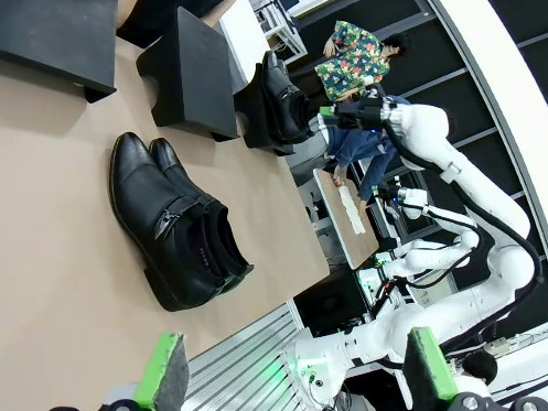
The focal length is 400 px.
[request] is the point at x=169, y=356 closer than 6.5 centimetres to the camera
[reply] no
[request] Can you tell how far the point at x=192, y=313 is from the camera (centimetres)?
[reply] ~58.1 centimetres
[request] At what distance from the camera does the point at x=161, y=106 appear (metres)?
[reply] ~0.708 metres
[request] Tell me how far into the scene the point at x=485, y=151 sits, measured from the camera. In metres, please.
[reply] ~4.498 metres
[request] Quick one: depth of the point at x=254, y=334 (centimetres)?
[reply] ~97.4 centimetres
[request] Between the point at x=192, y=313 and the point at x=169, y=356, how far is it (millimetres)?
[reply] ~477 millimetres
